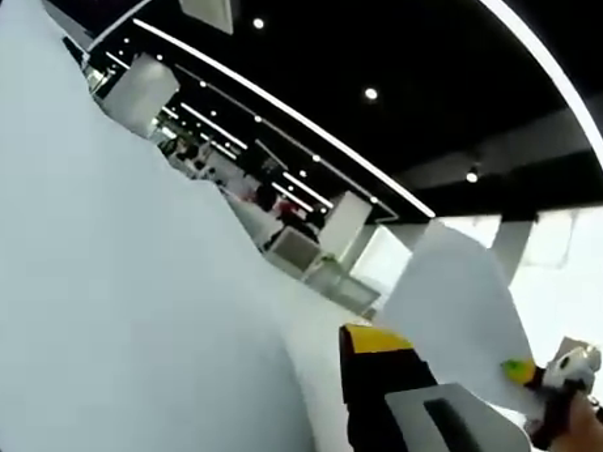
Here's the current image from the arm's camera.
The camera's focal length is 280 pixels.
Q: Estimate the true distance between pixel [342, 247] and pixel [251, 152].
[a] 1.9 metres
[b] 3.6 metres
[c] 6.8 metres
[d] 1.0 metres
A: b
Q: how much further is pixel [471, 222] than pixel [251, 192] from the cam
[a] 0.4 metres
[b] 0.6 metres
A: b
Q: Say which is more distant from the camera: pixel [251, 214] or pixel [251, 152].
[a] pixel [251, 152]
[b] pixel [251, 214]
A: a
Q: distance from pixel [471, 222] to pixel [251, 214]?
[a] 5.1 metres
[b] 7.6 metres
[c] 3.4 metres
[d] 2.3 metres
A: c
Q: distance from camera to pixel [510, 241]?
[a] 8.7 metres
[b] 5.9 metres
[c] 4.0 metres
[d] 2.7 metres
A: d
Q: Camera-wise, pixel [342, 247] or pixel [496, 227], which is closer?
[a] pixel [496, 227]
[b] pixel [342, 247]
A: a
